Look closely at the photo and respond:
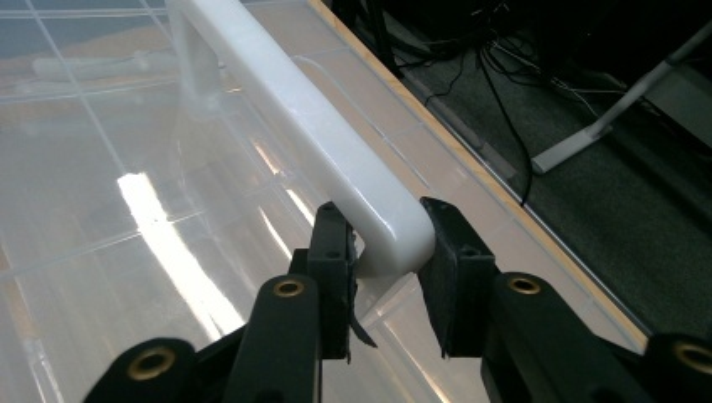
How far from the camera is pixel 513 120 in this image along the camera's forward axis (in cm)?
144.2

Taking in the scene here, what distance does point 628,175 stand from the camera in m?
1.41

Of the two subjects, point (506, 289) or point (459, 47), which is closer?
point (506, 289)

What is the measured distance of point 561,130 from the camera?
1.46 meters

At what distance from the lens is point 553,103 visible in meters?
1.54

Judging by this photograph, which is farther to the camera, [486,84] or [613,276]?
[486,84]

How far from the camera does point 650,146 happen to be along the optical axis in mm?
1513

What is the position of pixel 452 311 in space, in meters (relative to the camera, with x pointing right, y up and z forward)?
(0.021, -0.023, 0.077)

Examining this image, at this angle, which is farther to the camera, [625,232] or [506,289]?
[625,232]

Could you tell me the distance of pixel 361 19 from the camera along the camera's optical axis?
150.4 cm

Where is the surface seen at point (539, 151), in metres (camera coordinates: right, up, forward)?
(0.698, 0.187, 1.375)

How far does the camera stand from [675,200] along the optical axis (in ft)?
4.53

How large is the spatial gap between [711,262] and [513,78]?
98.0 centimetres

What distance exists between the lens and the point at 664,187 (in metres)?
1.41

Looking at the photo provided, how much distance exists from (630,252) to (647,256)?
2.41 inches

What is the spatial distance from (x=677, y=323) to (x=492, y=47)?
1.26 metres

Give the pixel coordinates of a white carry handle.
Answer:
[319,133]

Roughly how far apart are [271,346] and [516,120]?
157.3 cm
